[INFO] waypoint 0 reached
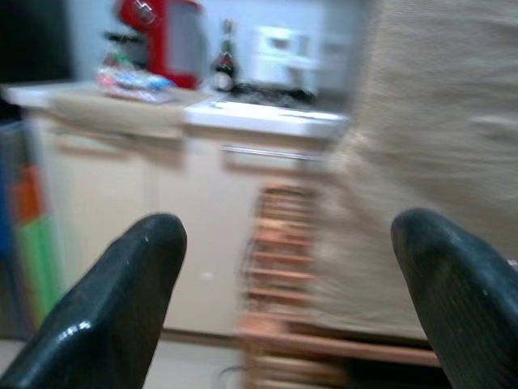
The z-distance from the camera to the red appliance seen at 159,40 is 94.7 centimeters.
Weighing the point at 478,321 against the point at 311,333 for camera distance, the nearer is the point at 478,321.
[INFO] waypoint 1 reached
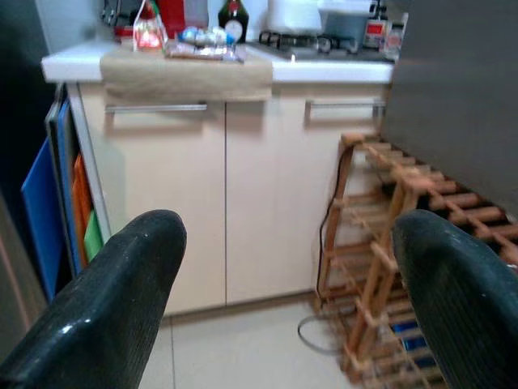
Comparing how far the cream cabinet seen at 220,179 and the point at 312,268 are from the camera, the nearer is the cream cabinet seen at 220,179.
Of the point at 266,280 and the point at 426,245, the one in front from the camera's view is the point at 426,245.
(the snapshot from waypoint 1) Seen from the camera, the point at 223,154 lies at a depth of 76.3 centimeters.
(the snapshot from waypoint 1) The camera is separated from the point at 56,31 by 91.6 centimeters.
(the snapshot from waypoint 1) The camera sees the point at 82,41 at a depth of 94.0 centimeters.
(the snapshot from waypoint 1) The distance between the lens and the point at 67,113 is 60.8 centimeters.
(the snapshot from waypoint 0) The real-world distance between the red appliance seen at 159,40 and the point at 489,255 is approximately 104.9 centimeters.
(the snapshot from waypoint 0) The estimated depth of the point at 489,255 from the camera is 6.9 centimeters.
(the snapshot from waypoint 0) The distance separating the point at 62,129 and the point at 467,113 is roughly 86.9 centimeters.
